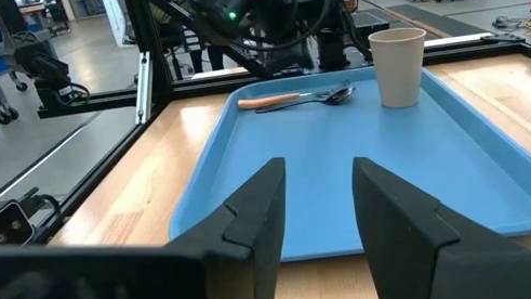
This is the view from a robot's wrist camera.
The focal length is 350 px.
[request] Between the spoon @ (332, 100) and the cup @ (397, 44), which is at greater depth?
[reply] Farther: the spoon
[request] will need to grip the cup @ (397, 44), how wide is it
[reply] Looks like 0.063 m.
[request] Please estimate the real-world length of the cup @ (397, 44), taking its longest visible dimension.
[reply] It's about 0.117 m long.
